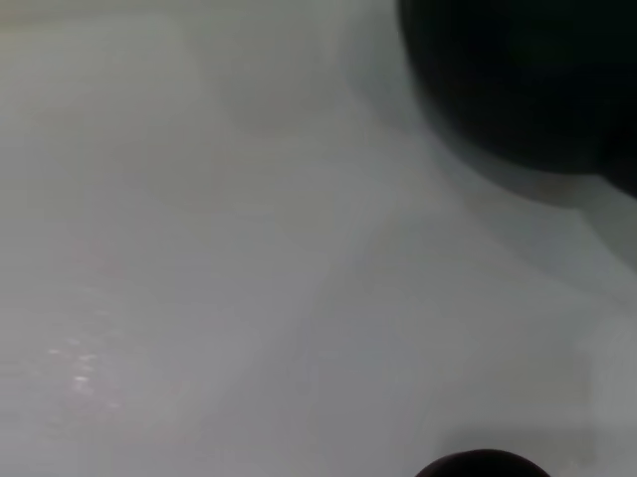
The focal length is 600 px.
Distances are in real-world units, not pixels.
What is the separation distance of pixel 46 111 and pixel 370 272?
0.13 metres

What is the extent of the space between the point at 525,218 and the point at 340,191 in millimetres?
71

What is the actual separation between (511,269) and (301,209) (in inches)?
3.19

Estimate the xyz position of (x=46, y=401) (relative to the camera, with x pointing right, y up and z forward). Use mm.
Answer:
(-87, -50, 189)

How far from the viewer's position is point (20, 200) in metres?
0.21

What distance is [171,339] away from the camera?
200mm

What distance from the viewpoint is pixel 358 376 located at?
20.5cm

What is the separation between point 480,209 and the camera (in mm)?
230

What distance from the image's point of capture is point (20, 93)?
0.716ft

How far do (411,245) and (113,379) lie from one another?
111 mm

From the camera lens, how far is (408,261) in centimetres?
21.9

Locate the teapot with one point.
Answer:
(527, 79)

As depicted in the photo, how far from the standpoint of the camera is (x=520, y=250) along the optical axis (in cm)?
22.7

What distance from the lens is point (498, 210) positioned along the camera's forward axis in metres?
0.23

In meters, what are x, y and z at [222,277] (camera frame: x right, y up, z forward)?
(-0.036, -0.013, 0.208)
